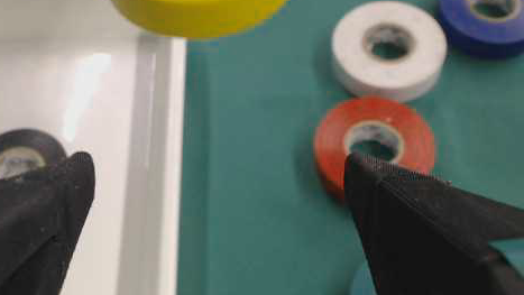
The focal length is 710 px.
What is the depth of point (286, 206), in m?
0.446
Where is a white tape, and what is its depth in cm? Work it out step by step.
Pixel: (404, 77)
Edges: (333, 42), (445, 58)
Apparent size = sqrt((445 - 333)**2 + (58 - 42)**2) = 113 px
Physical size ~ 7.5 cm
Depth = focal length * physical size / apparent size = 710 * 7.5 / 113 = 47.1 cm
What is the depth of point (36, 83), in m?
0.514
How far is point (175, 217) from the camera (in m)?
0.403
